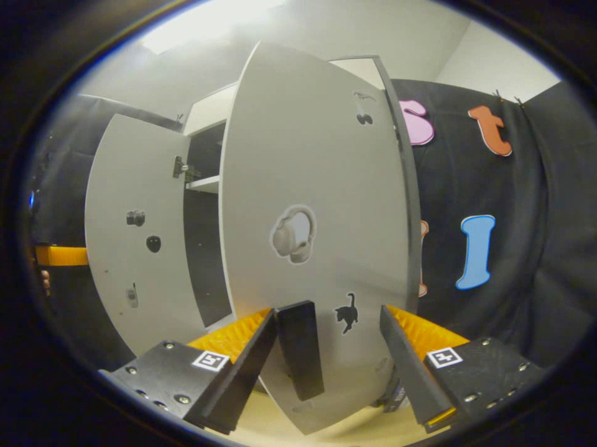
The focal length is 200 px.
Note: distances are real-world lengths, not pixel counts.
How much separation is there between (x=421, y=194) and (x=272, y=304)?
2.013 ft

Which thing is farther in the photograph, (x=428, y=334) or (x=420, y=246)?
(x=420, y=246)

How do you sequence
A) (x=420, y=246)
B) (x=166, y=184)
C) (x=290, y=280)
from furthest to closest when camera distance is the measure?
(x=166, y=184) > (x=420, y=246) > (x=290, y=280)

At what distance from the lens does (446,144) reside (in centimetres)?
51.2

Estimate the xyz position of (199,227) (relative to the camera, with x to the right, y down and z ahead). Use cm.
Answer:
(-27.1, 1.1, 49.8)

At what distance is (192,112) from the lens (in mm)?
437

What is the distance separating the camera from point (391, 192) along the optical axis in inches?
9.57

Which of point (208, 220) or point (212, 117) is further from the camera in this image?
point (208, 220)

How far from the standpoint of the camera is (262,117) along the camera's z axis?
15.2 centimetres

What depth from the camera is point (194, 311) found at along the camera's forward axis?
409 millimetres

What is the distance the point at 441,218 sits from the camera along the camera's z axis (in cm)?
53.2

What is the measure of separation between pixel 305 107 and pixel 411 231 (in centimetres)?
23.7

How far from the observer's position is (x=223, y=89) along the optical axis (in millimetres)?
404

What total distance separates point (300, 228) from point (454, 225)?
61.2cm

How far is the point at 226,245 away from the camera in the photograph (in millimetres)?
135

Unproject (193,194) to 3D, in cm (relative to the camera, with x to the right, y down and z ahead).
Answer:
(-28.3, -8.9, 48.0)

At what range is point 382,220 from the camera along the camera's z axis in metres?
0.231

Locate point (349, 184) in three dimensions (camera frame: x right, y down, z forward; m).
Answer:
(0.053, -0.048, 0.203)

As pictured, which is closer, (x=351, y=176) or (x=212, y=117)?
(x=351, y=176)

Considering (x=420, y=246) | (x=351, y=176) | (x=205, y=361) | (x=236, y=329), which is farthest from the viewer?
(x=420, y=246)

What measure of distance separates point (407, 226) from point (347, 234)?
124 millimetres

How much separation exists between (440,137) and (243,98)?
0.704m

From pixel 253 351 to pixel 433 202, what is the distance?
66.9 centimetres
